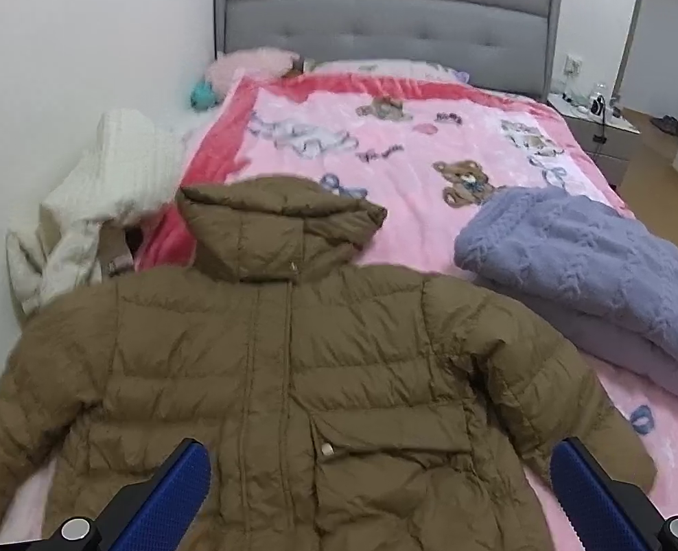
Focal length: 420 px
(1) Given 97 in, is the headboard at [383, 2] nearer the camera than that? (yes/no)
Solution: yes
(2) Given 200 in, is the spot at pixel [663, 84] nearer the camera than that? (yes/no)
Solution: yes
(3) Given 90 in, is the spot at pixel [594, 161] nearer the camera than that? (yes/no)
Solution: yes
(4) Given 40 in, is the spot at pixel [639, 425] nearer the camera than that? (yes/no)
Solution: yes
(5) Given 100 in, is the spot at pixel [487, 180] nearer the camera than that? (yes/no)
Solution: yes
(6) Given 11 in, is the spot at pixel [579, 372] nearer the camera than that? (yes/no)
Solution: no
